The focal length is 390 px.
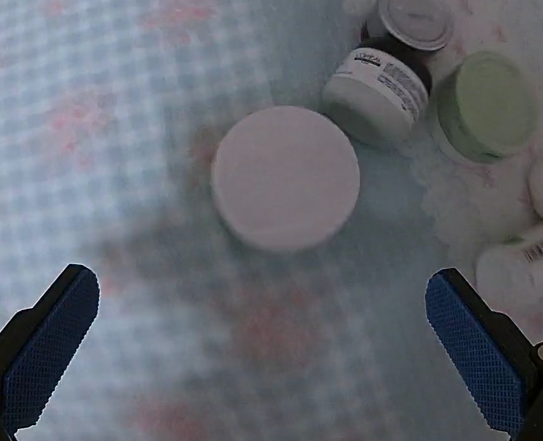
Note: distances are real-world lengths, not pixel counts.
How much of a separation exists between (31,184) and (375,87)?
0.21 metres

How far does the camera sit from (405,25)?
0.20 meters

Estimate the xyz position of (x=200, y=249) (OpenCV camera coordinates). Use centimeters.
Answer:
(-3.9, 1.7, 21.6)

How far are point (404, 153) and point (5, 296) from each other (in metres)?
0.27

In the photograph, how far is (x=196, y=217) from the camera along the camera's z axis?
0.713 ft

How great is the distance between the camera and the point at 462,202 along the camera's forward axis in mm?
233

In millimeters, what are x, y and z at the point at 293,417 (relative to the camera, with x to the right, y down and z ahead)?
(13, 120, 213)

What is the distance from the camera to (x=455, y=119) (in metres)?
0.21

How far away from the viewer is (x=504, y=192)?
0.772 ft

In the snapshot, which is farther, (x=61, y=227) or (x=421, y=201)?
(x=421, y=201)

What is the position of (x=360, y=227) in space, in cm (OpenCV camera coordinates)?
(5.2, 0.5, 22.6)

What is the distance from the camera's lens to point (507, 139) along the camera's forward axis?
20.1cm

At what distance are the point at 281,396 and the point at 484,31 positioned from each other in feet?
0.96

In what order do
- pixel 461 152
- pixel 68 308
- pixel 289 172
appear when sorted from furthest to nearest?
pixel 461 152, pixel 289 172, pixel 68 308

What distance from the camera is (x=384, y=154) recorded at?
231mm

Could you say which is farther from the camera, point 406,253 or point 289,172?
point 406,253

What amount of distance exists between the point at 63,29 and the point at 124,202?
5.23 inches

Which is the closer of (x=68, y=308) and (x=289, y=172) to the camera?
(x=68, y=308)

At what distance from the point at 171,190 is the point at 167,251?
35 mm

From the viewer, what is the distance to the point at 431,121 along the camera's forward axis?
0.768ft

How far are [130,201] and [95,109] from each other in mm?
63

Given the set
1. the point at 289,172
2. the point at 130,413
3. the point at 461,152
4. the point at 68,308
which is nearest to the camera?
the point at 68,308

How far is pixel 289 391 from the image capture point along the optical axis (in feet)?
0.70
